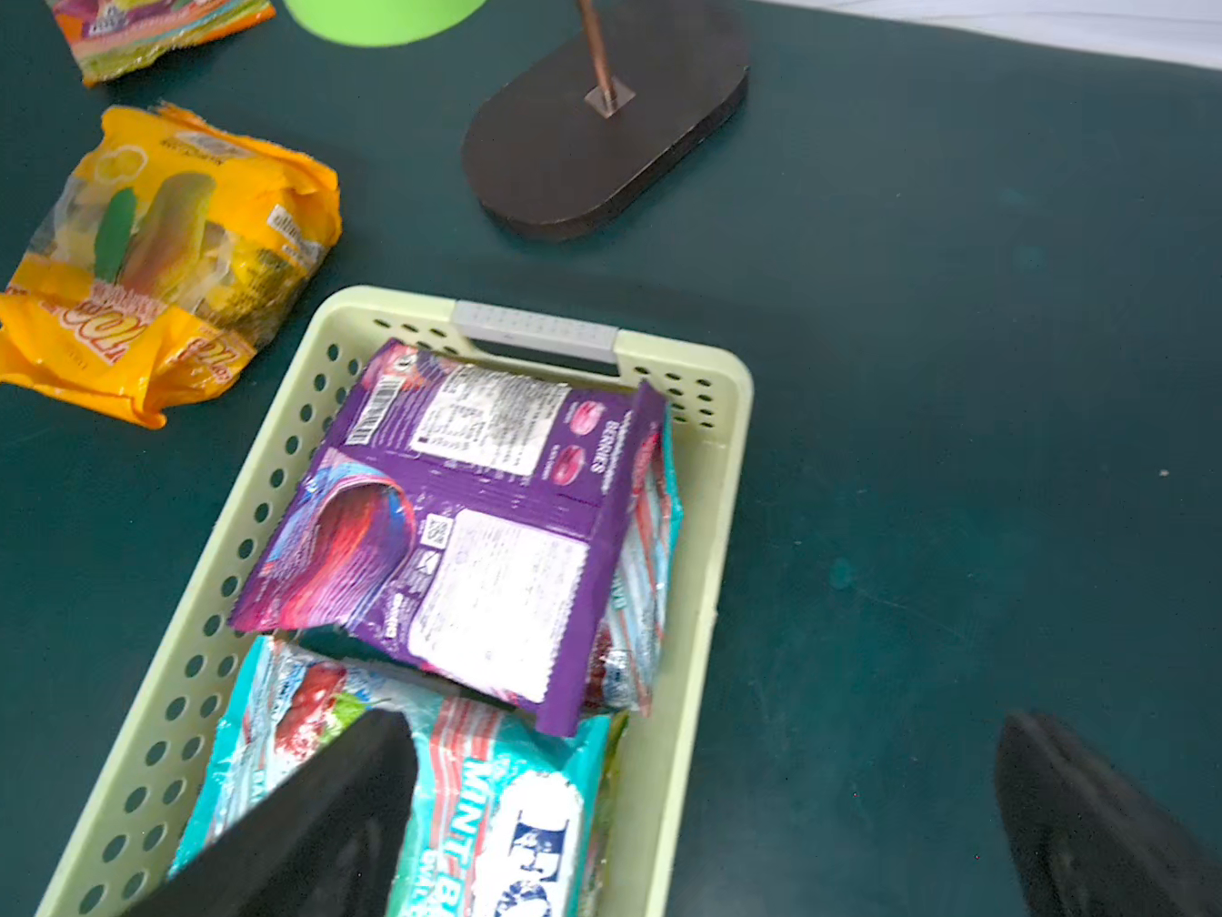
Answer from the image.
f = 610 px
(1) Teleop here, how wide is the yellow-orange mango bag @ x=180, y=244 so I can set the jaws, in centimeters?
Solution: 14.6
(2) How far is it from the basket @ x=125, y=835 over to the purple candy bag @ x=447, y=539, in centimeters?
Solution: 14.9
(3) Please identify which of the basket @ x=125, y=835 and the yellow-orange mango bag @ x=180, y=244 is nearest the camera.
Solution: basket
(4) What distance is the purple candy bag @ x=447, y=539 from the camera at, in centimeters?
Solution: 26.4
